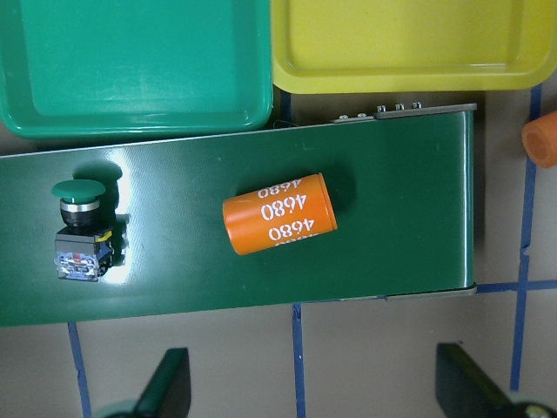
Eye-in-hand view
how long is the thing, the green-capped button 4.0cm
Work out how far the green-capped button is from the camera's viewpoint. 31.8cm
